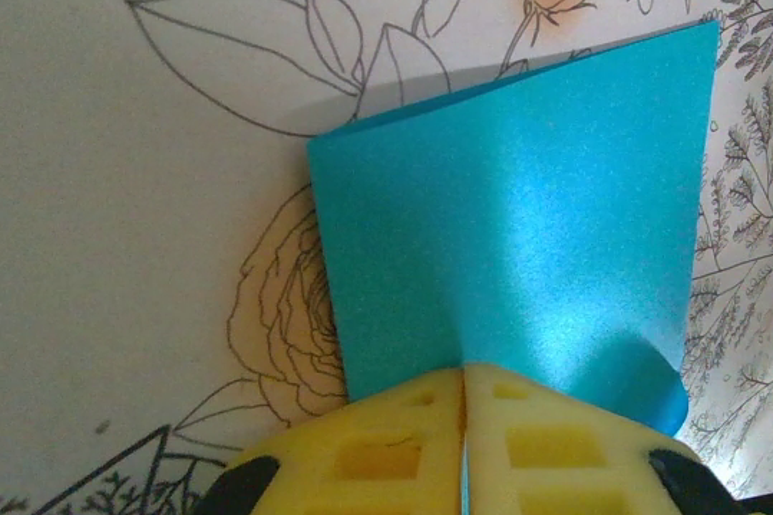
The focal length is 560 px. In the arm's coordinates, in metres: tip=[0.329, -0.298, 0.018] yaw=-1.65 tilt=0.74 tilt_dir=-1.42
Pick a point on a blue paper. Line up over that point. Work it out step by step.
Blue paper: pixel (509, 218)
Going straight down, the gripper lands at: (458, 388)
Offset right in the picture ≈ 0.009 m
Offset up in the picture ≈ 0.030 m
Picture right, in the arm's axes = (cos(yaw), sin(yaw)) = (cos(-1.65), sin(-1.65)) = (-0.079, -0.997)
Picture up, in the arm's axes = (-sin(yaw), cos(yaw)) = (0.997, -0.079)
Move = offset right * picture right + offset up * picture up = 0.009 * (-0.079, -0.997) + 0.030 * (0.997, -0.079) = (0.029, -0.011) m
New position = tip + move = (0.329, -0.298) + (0.029, -0.011) = (0.358, -0.309) m
Length of the move = sqrt(0.029^2 + (-0.011)^2) = 0.031 m
Lined up before moving (within 0.02 m)? 0.031 >= 0.02, so no
